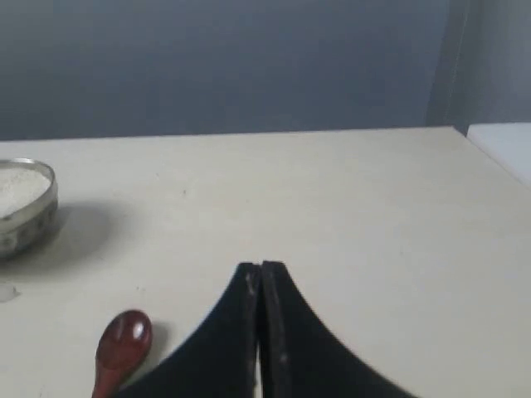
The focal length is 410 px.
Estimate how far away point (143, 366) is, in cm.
31.4
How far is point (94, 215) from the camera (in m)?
0.488
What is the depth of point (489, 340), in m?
0.330
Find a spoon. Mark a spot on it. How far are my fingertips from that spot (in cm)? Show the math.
Where the fingertips would meet: pixel (262, 290), depth: about 12.0 cm
Spoon: pixel (124, 346), depth: about 31.3 cm
Ahead = object depth - fingertip depth = 31.3 - 12.0 = 19.3 cm
Right of the fingertips: about -10.5 cm
Down from the fingertips: about 9.3 cm
Straight-line distance = sqrt(ahead^2 + right^2 + down^2) = sqrt(19.3^2 + (-10.5)^2 + 9.3^2) = 23.9 cm
